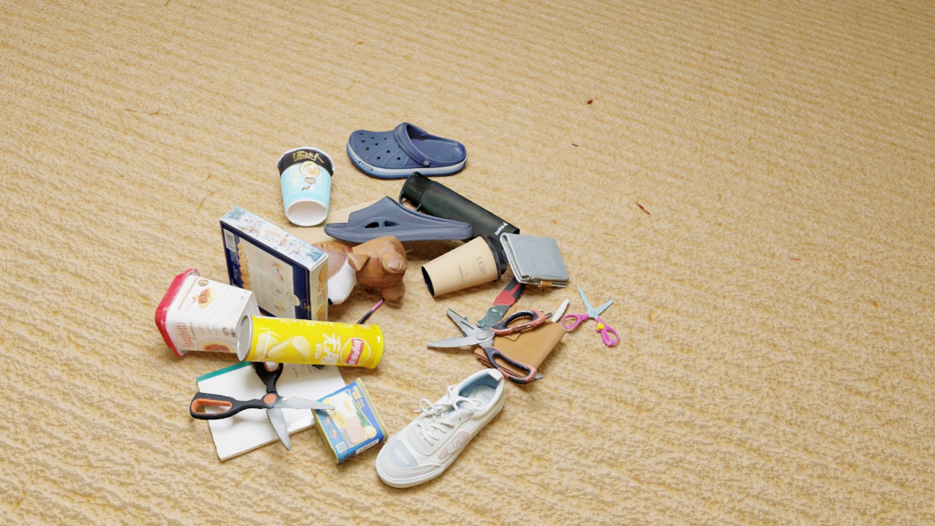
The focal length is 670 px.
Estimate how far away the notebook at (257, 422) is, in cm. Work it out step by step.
Opposite edges: (208, 424), (342, 377)
Physical size across the view ≈ 22.2 cm
Apparent size = √((342 - 208)² + (424 - 377)²) = 142 px
Depth = focal length × physical size / apparent size = 670 × 22.2 / 142 = 104.7 cm
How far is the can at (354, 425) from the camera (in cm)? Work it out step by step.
Opposite edges: (334, 391), (364, 450)
Physical size across the view ≈ 10.0 cm
Apparent size = √((364 - 334)² + (450 - 391)²) = 66 px
Depth = focal length × physical size / apparent size = 670 × 10.0 / 66 = 101.5 cm
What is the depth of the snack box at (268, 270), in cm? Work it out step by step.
Opposite edges: (220, 218), (326, 320)
Physical size across the view ≈ 23.8 cm
Apparent size = √((326 - 220)² + (320 - 218)²) = 147 px
Depth = focal length × physical size / apparent size = 670 × 23.8 / 147 = 108.5 cm
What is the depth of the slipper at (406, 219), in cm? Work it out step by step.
Opposite edges: (324, 230), (471, 226)
Physical size across the view ≈ 26.8 cm
Apparent size = √((471 - 324)² + (230 - 226)²) = 147 px
Depth = focal length × physical size / apparent size = 670 × 26.8 / 147 = 122.1 cm
